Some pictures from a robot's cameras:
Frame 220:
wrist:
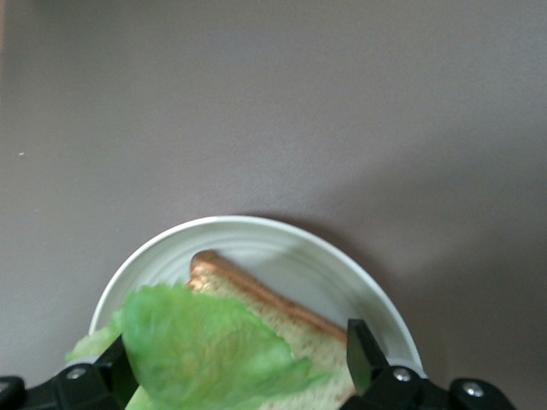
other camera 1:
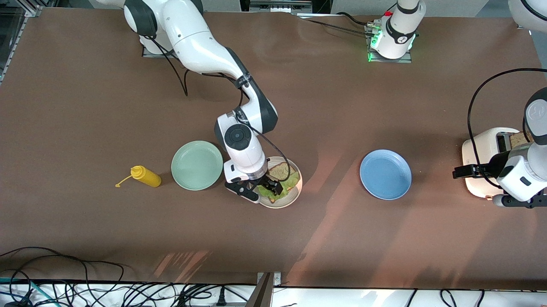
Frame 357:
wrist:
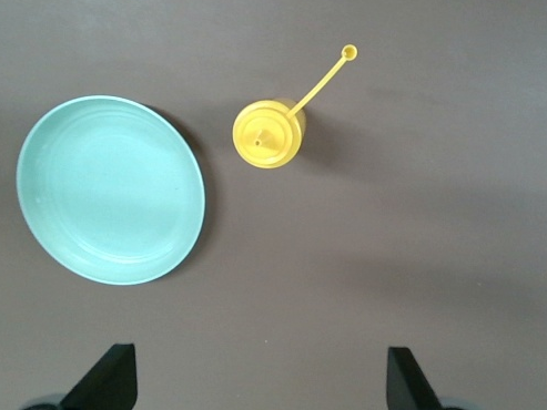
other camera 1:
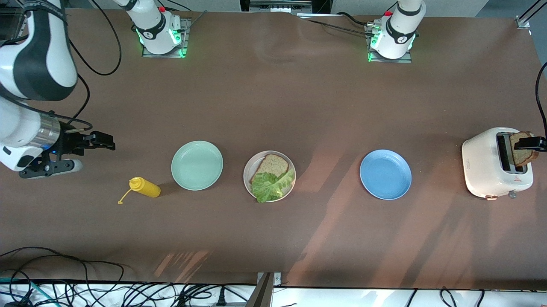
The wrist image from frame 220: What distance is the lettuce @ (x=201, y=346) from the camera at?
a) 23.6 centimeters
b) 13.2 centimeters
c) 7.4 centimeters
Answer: b
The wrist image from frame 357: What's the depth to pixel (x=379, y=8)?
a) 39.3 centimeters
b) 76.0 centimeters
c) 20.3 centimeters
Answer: a
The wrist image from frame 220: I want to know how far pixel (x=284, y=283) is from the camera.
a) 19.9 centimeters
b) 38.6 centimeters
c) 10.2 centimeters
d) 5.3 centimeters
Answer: a
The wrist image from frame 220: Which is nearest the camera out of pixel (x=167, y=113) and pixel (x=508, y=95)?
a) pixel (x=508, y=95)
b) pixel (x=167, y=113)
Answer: a
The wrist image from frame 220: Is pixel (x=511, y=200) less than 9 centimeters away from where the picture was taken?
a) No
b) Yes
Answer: a
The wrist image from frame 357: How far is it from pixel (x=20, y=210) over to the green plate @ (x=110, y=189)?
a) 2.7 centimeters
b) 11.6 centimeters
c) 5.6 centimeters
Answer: b
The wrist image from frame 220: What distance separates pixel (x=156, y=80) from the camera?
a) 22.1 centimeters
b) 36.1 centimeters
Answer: a
